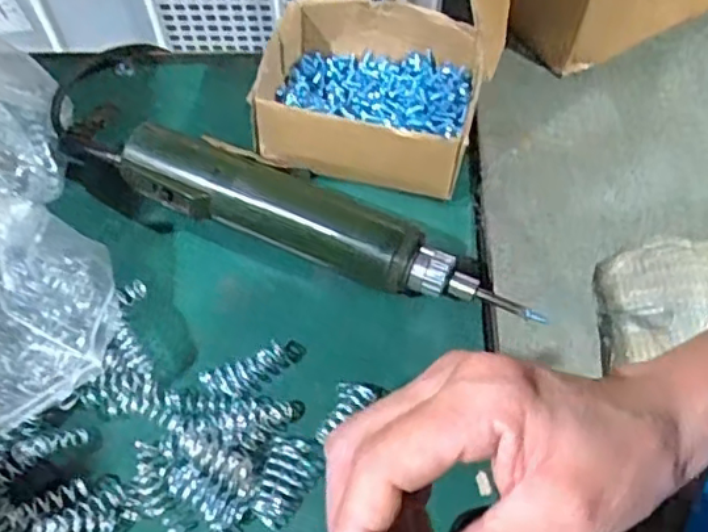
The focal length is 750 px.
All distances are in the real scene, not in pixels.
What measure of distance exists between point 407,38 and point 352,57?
0.039m

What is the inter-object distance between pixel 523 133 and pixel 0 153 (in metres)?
1.118

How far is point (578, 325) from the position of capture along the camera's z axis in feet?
3.892

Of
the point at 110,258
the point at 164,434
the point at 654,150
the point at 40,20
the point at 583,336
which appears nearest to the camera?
the point at 164,434

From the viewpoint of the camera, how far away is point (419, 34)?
0.488 meters

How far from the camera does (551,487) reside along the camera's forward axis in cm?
21.8

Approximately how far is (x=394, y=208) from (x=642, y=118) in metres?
1.067

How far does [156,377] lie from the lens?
40.6 centimetres

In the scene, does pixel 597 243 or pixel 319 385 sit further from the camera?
pixel 597 243

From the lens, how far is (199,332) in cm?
42.4

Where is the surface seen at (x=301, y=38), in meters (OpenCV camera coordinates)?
(-0.034, -0.148, 0.497)

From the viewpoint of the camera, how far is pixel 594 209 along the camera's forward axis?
50.53 inches

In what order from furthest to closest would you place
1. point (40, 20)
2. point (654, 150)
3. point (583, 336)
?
point (654, 150) → point (583, 336) → point (40, 20)

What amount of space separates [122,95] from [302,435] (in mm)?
270

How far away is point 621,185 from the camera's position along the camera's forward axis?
1.302m

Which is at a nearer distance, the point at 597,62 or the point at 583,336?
the point at 583,336

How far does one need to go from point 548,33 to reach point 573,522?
4.265ft

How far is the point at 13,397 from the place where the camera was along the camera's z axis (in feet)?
1.219

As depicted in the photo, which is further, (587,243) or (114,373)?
(587,243)

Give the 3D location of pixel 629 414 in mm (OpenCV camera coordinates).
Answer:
(88, 48, 236)

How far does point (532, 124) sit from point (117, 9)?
0.782 m

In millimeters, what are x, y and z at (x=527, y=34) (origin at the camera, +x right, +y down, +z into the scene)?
(322, -428, 1404)

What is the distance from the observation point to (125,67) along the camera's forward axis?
517 mm
